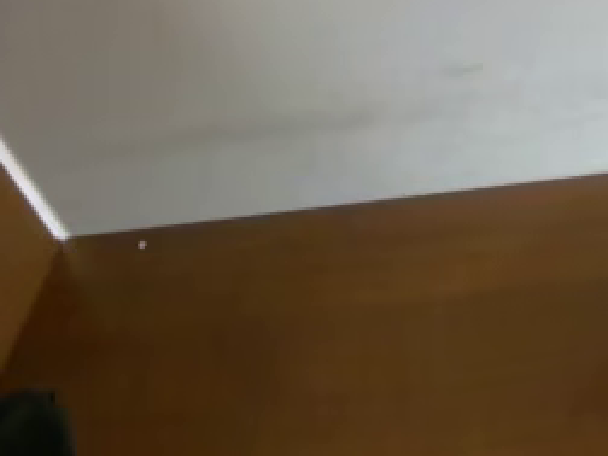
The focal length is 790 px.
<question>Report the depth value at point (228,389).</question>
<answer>81 cm</answer>
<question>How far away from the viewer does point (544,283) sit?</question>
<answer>78 cm</answer>
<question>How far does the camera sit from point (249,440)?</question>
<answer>76 cm</answer>
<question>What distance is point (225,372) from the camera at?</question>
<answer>82 cm</answer>
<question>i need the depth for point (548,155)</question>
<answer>85 cm</answer>
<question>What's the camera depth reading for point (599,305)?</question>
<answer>75 cm</answer>
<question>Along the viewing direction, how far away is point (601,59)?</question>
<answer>75 cm</answer>
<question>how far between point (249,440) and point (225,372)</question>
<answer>8 cm</answer>
